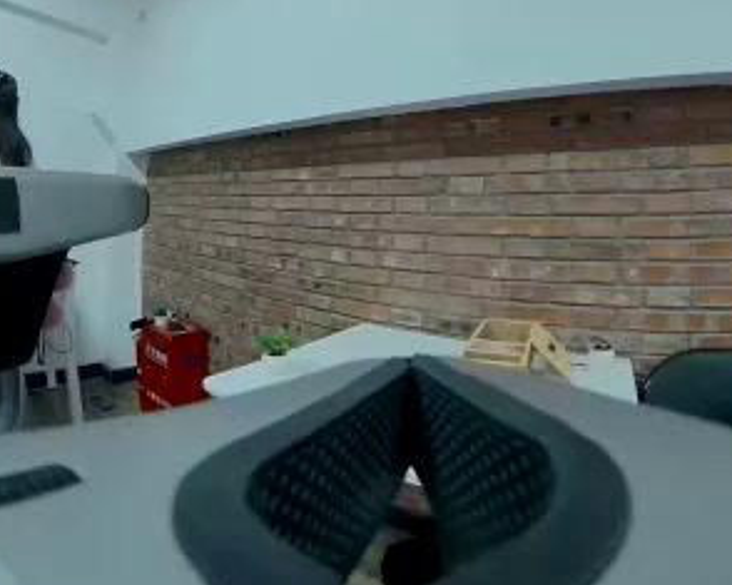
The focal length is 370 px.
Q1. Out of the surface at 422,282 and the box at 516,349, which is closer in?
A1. the box at 516,349

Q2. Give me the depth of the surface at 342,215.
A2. 1265mm

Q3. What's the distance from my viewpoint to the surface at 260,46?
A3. 1212mm

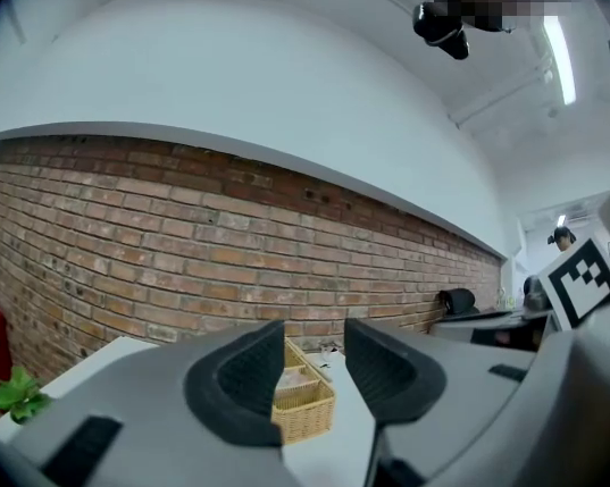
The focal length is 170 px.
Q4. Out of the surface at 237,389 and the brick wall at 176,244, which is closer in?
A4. the surface at 237,389

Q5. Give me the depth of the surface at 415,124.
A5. 851mm

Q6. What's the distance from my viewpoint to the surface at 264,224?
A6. 592mm

